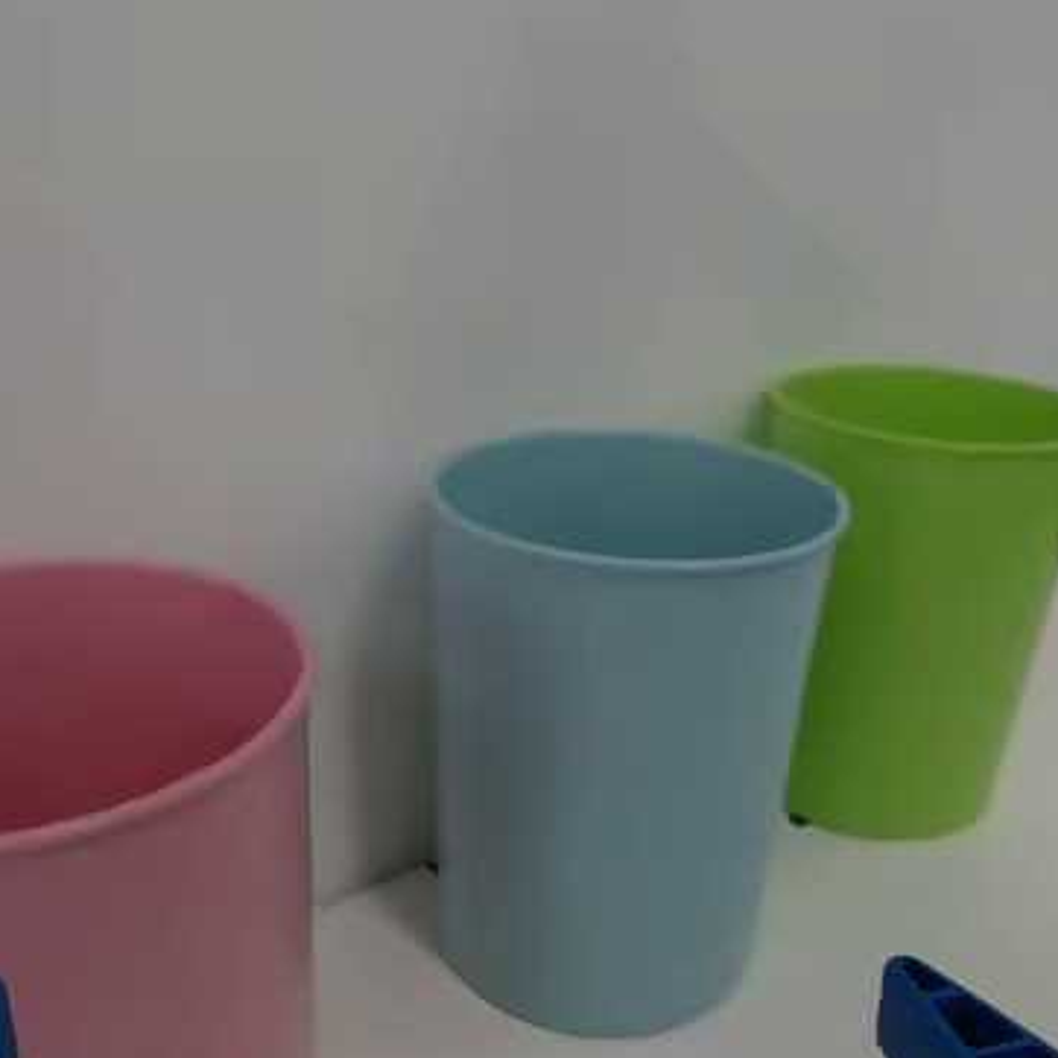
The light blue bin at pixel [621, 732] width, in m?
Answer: That'd be about 0.145 meters.
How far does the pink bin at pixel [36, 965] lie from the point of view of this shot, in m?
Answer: Somewhere near 0.263 meters.
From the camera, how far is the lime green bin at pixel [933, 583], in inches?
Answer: Depth: 21.8 inches.
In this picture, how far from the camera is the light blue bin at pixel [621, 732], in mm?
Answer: Looks like 420 millimeters.
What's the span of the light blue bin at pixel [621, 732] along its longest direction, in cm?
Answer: Roughly 26.7 centimeters.
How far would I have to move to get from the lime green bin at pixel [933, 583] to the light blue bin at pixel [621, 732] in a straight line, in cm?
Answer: 22.7 centimeters
